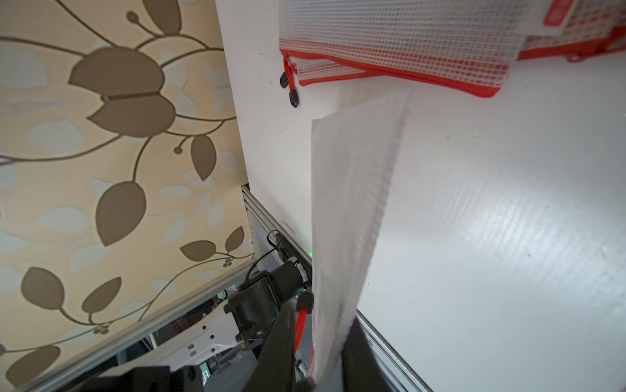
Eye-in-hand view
Along the camera's viewing axis, the spot at x=268, y=58 is 29 cm out.
The range from the camera to the spot at x=549, y=241 is 13 cm.
The estimated depth of the spot at x=543, y=161 from the camera is 12 cm.
From the viewpoint of this photo, the spot at x=220, y=310 is 38 cm away.
From the viewpoint of this photo, the spot at x=406, y=194 is 19 cm away.
How much farther the spot at x=84, y=228 is than the spot at x=431, y=246 from the camera: 28 cm.
The real-world distance between the spot at x=220, y=310 and the spot at x=543, y=161 is approximately 44 cm.
